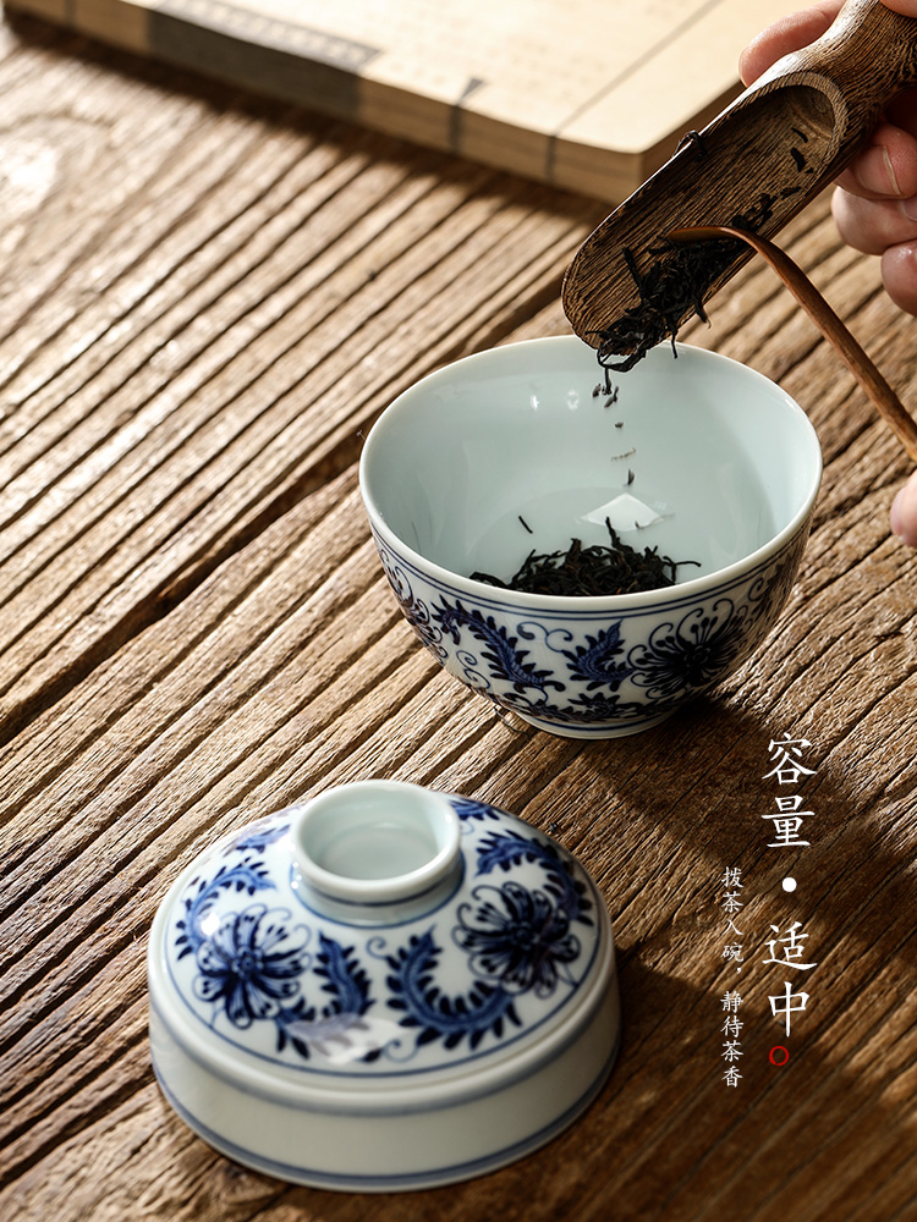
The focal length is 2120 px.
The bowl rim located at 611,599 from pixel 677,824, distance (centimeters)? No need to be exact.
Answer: roughly 7 cm
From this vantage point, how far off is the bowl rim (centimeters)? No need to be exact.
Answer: I'd estimate 48 cm.
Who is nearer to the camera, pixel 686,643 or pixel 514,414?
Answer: The nearer one is pixel 686,643.
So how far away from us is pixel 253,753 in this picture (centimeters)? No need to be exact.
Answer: Approximately 54 cm.
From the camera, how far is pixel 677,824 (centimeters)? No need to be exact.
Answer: Roughly 51 cm.
